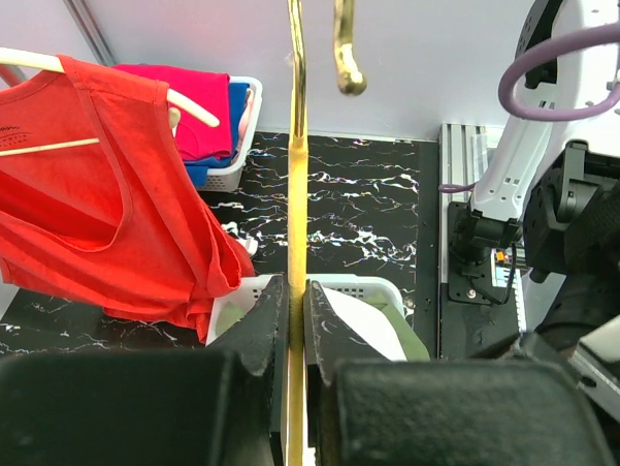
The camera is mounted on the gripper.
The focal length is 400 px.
measured depth of the point at (284, 230) (cm): 75.3
measured depth of the point at (449, 19) (cm): 69.3
the point at (395, 142) camera range (cm): 85.9
estimated depth of the point at (73, 291) (cm): 56.0
the point at (606, 171) range from camera (cm): 25.7
the point at (73, 291) ↔ the point at (606, 171) distance (cm): 61.8
the point at (429, 309) camera depth (cm): 65.7
the point at (74, 203) depth value (cm): 47.3
